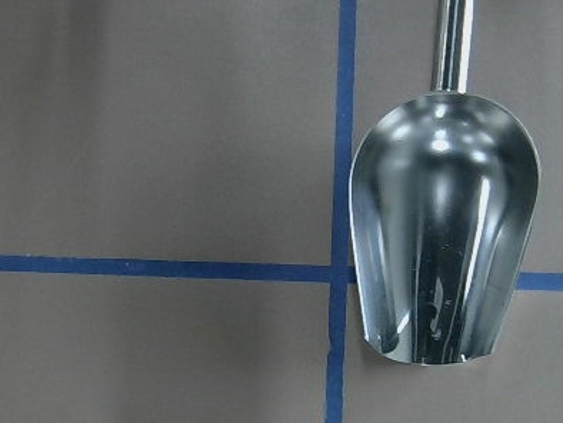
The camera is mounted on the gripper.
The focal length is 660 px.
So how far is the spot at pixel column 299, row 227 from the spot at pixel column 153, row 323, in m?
about 0.105 metres
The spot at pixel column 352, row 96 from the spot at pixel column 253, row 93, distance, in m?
about 0.059 metres
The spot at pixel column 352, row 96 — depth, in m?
about 0.403 metres
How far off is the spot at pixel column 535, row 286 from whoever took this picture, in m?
about 0.380 metres
